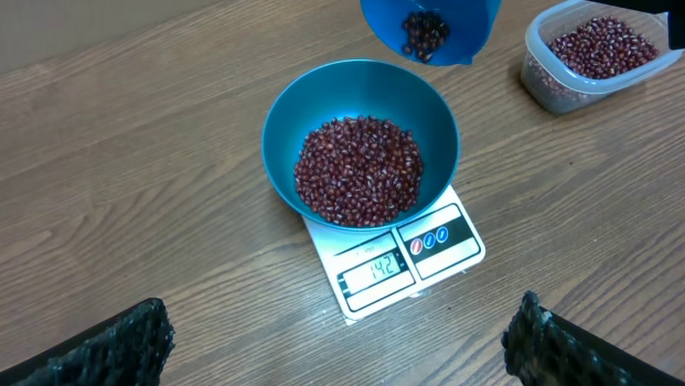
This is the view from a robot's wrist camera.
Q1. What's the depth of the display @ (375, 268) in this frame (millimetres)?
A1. 343 millimetres.

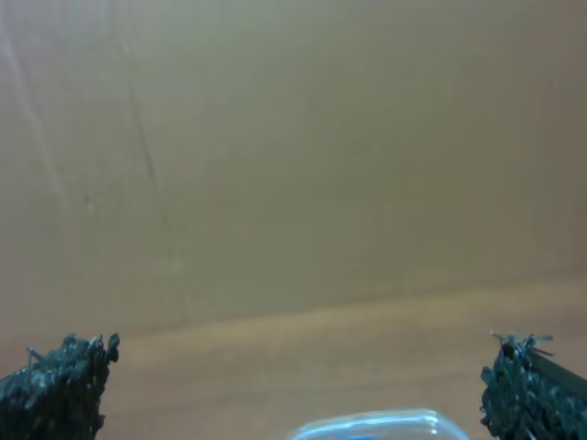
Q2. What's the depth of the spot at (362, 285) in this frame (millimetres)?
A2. 614 millimetres.

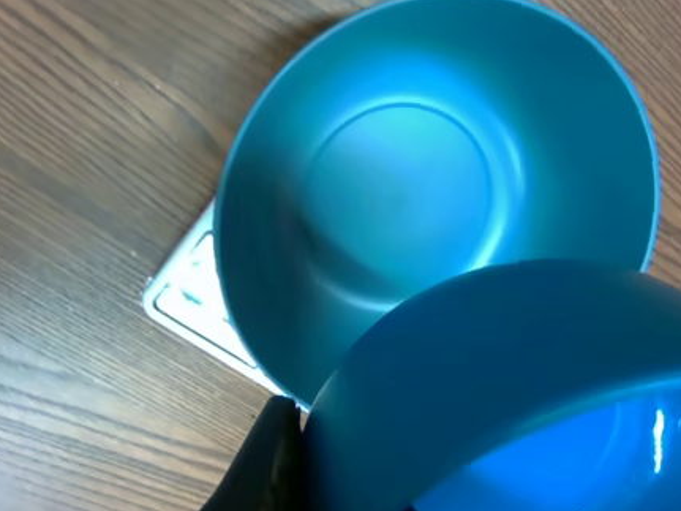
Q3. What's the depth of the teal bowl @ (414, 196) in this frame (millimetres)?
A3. 248 millimetres.

